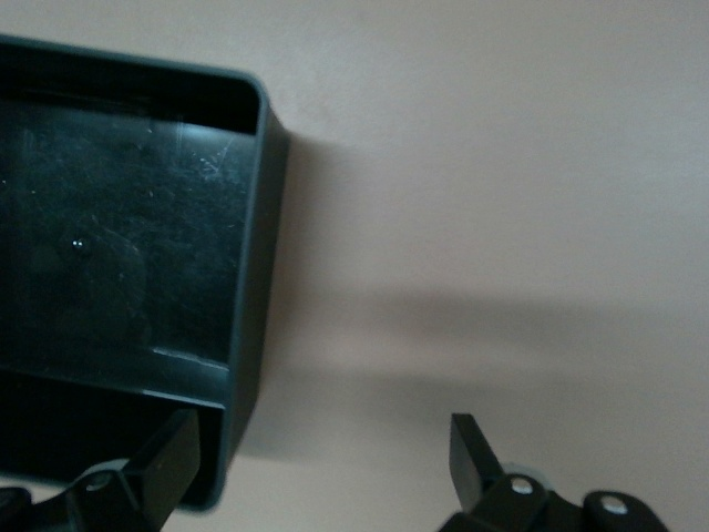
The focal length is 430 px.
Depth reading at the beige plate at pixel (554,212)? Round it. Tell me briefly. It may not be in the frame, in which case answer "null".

null

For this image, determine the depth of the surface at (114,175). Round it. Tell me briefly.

That's 0.31 meters.

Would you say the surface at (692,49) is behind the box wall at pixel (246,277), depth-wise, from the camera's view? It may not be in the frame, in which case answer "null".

Yes.

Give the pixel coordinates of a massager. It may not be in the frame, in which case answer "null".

null

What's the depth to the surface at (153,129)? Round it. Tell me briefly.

0.31 meters.

